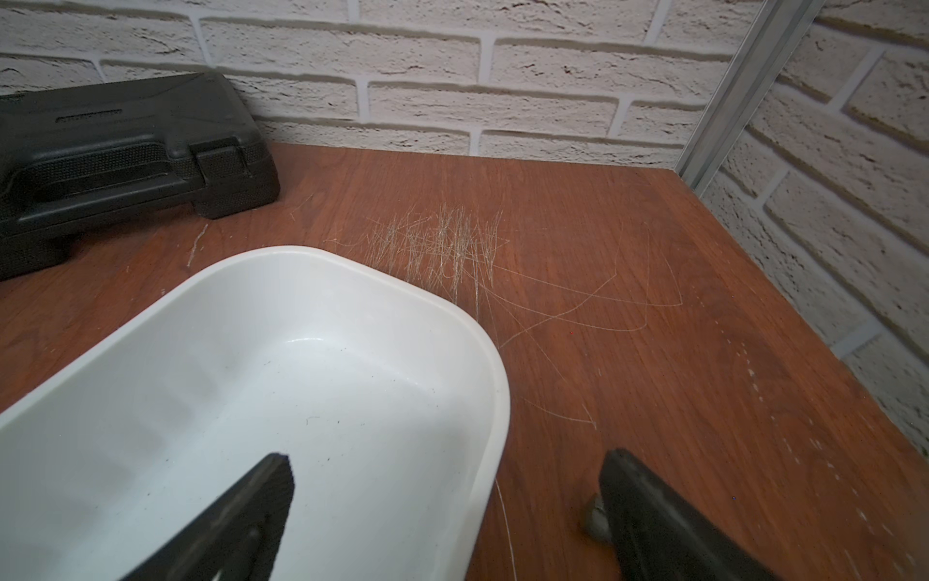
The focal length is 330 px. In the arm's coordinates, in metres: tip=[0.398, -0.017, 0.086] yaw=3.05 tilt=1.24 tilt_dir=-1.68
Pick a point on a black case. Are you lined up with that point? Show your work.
Black case: at (111, 152)
Where the gripper would land, going straight down: (441, 527)
Error right in the picture: about -0.263 m
Error up in the picture: about 0.211 m
Picture right, in the arm's axes = (cos(yaw), sin(yaw)) = (cos(3.05), sin(3.05)) = (-0.996, 0.091)
Picture up, in the arm's axes = (-sin(yaw), cos(yaw)) = (-0.091, -0.996)
Move = error right * picture right + error up * picture up = -0.263 * (-0.996, 0.091) + 0.211 * (-0.091, -0.996) = (0.243, -0.234) m
Target = tip + move = (0.398, -0.017) + (0.243, -0.234) = (0.641, -0.251) m
Distance to move = sqrt(0.243^2 + (-0.234)^2) = 0.337 m
Lined up (within 0.02 m)? 0.337 >= 0.02, so no
